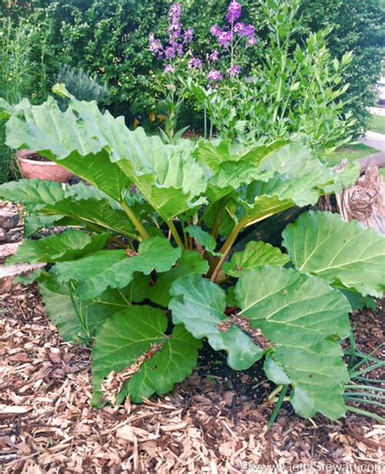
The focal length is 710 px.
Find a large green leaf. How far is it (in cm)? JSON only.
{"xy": [110, 154], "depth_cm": 191.4}
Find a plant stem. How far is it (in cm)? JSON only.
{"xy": [225, 251], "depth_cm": 220.3}
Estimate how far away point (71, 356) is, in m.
2.100
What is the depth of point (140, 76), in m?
4.760
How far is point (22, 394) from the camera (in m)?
1.966
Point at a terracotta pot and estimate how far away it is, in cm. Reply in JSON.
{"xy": [41, 168], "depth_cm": 325.5}
